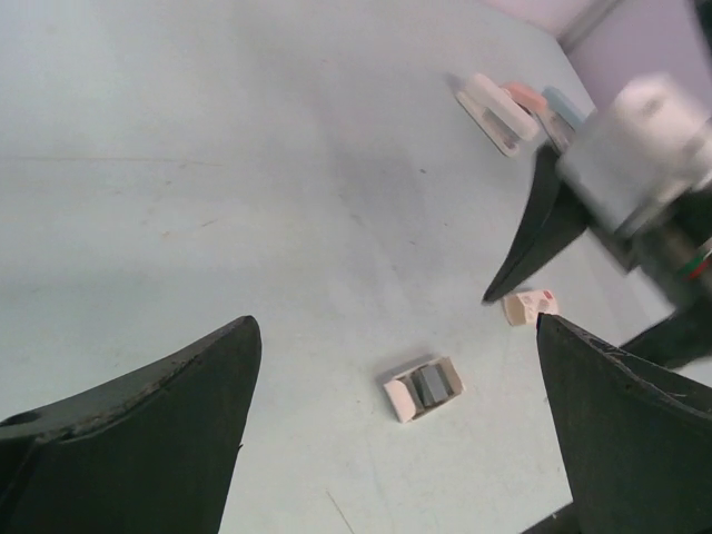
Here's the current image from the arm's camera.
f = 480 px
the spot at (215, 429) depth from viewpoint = 0.117 m
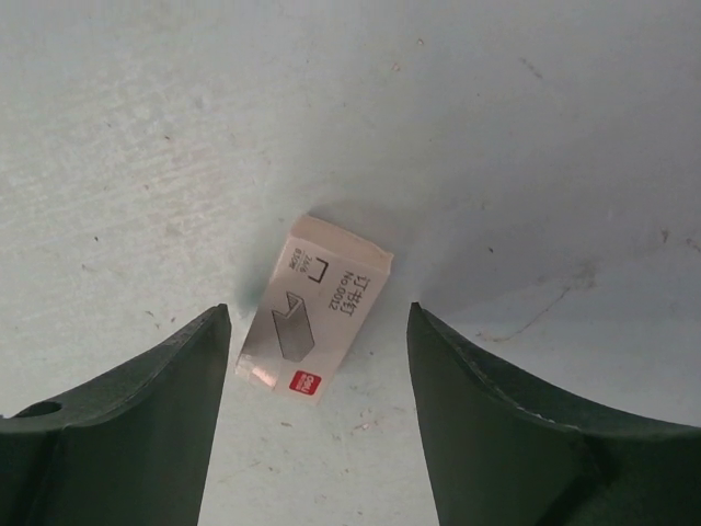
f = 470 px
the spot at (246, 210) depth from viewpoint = 0.143 m
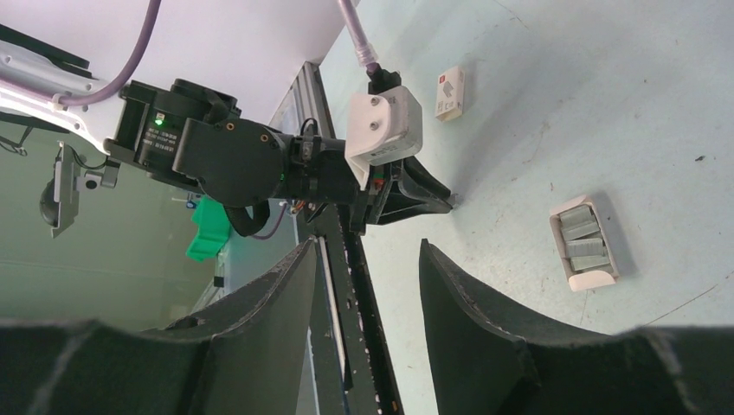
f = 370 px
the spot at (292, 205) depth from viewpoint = 0.695 m
